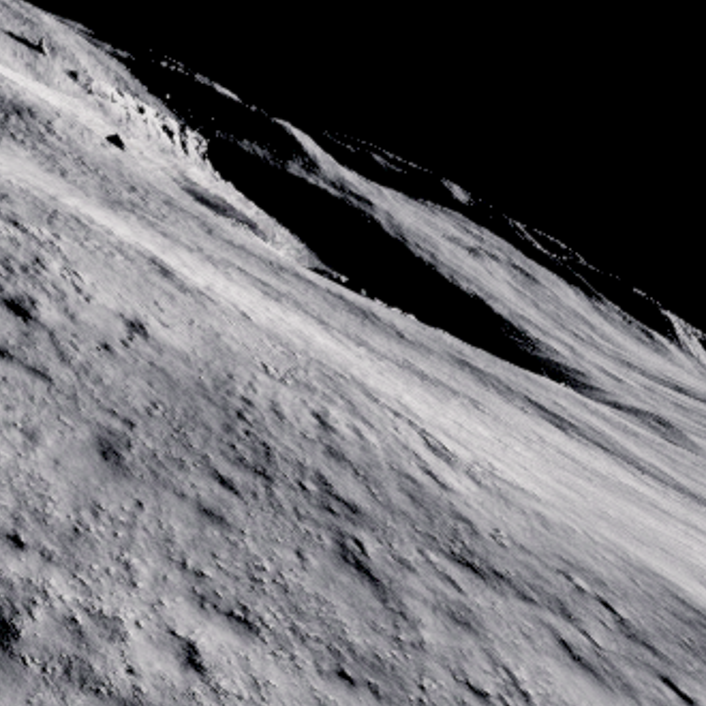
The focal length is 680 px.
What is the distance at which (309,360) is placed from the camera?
72.7 ft

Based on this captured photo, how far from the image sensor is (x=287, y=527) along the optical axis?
10.4 metres

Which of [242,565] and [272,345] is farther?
[272,345]

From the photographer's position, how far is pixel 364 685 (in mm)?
7805

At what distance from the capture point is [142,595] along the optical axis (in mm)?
7260

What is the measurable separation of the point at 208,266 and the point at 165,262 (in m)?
10.7

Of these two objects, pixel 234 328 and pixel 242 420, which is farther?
pixel 234 328

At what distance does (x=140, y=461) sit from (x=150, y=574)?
8.66ft

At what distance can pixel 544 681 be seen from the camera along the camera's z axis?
9977 mm

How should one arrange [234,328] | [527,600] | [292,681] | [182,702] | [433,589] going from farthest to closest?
[234,328] → [527,600] → [433,589] → [292,681] → [182,702]

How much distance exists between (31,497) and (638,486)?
133 ft

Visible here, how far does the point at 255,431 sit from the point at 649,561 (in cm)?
1240

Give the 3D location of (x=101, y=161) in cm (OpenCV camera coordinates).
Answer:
(-2397, -1782, 6463)

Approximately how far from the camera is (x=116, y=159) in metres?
70.8

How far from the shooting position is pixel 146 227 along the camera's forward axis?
4113 centimetres

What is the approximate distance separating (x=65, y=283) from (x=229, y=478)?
773cm

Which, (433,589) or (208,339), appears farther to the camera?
(208,339)

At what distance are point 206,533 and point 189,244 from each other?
37935mm

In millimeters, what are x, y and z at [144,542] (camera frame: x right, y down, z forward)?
(-2645, 2399, 8188)

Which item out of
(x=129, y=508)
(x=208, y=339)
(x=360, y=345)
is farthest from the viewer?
(x=360, y=345)

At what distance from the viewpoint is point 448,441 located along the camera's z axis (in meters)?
21.4

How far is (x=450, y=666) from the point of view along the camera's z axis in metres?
9.10

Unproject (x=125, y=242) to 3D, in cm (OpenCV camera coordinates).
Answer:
(-880, -413, 2596)
